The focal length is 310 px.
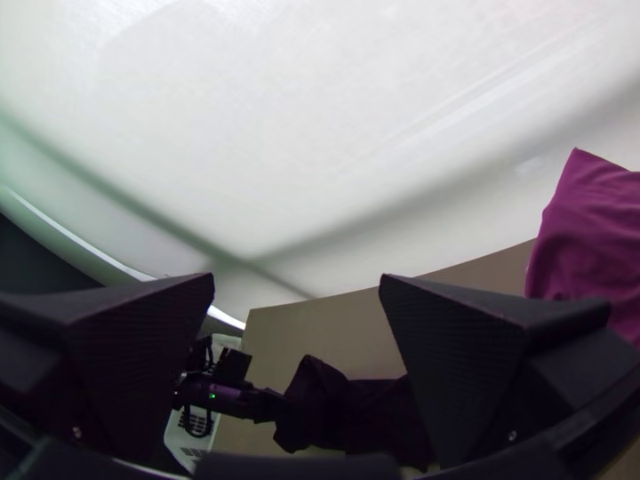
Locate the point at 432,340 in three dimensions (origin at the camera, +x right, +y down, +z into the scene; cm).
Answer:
(3.1, 2.9, 7.8)

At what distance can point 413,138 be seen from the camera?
0.436m

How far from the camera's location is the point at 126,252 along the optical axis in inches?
38.14

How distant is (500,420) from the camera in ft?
0.161

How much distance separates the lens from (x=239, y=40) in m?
0.324

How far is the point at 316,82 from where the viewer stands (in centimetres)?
37.3

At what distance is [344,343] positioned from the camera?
2.152 feet

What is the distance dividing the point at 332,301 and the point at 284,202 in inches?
11.38

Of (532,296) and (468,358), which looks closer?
(468,358)

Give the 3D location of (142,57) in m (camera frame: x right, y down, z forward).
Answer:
(-0.266, -0.269, 0.341)

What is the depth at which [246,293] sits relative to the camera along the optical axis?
1.082 metres

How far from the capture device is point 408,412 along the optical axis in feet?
1.443

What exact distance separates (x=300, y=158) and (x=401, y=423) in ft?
1.596

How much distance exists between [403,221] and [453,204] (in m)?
0.113

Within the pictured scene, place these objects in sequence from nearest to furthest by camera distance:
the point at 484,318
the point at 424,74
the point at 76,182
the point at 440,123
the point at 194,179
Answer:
1. the point at 484,318
2. the point at 424,74
3. the point at 440,123
4. the point at 194,179
5. the point at 76,182

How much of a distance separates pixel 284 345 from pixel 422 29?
0.774 metres

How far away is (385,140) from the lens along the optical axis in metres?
0.449

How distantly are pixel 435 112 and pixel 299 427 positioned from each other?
0.526 m

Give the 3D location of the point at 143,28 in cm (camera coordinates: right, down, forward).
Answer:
(-24.6, -29.2, 29.7)

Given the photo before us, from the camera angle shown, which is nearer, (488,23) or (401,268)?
(488,23)

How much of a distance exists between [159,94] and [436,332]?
1.670 ft

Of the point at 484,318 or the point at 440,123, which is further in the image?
the point at 440,123

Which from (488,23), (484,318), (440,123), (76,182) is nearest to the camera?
(484,318)
